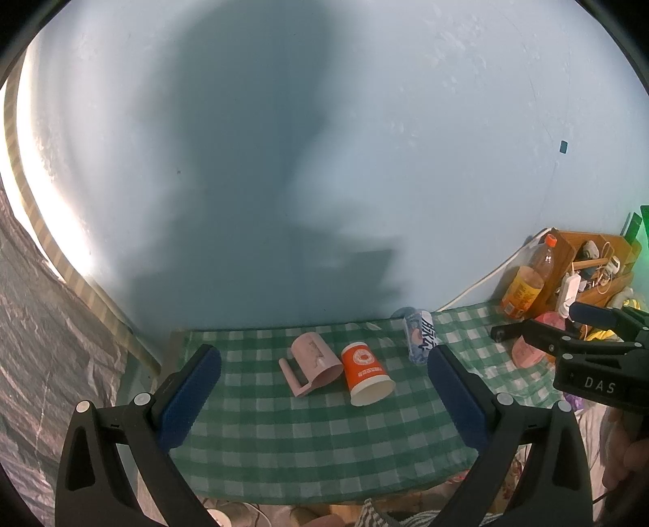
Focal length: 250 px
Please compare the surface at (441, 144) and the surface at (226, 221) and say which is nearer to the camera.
The surface at (441, 144)
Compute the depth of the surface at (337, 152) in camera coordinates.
Roughly 322 millimetres
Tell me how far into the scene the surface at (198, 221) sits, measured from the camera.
Roughly 370 millimetres
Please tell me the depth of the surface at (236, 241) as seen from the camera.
Roughly 405 millimetres
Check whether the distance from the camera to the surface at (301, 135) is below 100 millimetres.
No
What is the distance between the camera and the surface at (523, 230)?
Roughly 436 millimetres
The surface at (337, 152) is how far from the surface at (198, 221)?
Roughly 246 millimetres
